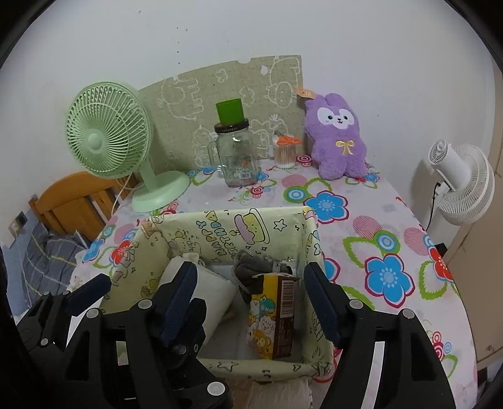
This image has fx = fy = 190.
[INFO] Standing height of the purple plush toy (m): 0.157
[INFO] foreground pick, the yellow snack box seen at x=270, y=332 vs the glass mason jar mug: yellow snack box
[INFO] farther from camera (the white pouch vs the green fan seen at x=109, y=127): green fan
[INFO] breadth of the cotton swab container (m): 0.056
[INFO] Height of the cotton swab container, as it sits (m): 0.080
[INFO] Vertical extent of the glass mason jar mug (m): 0.116
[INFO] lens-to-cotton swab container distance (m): 0.423
